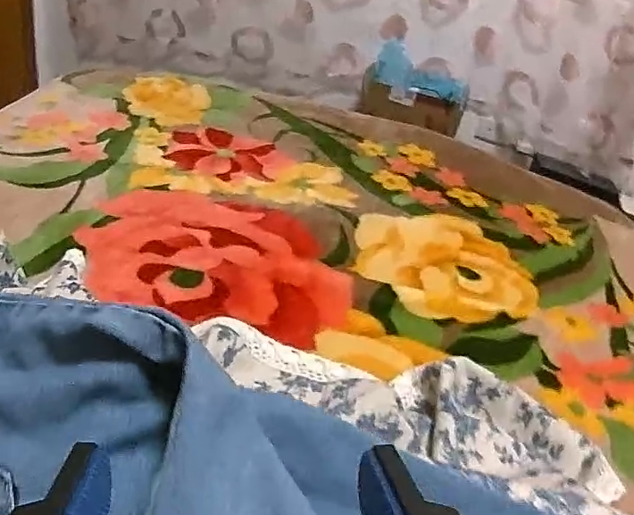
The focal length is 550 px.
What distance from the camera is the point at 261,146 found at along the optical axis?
103.2 cm

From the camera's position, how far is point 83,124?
974 mm

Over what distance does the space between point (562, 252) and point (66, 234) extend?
2.699 ft

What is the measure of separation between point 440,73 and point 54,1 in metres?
1.40

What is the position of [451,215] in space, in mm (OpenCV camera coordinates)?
(236, -76, 966)

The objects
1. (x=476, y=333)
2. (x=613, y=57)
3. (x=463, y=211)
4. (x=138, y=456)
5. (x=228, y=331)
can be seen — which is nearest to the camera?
(x=138, y=456)

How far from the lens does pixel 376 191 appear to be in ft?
3.22

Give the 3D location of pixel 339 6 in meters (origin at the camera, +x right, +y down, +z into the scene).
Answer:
(0.095, -0.808, 1.690)

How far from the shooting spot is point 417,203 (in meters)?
0.98

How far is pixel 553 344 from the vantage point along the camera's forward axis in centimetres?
73.8

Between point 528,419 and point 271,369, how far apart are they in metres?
0.29

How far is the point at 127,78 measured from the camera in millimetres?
1187

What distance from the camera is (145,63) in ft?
6.20

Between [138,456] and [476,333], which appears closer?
[138,456]

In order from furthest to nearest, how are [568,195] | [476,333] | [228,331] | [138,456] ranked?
[568,195], [476,333], [228,331], [138,456]

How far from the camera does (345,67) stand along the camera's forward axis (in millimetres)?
1795

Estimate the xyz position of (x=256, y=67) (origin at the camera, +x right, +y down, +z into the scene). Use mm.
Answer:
(-189, -653, 1843)

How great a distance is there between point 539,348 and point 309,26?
1.37 metres

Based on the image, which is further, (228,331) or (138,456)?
(228,331)

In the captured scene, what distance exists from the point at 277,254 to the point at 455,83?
118.6cm

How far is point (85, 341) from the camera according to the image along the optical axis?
180 millimetres

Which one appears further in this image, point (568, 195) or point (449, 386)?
point (568, 195)

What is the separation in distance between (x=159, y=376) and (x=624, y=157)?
192.3 cm
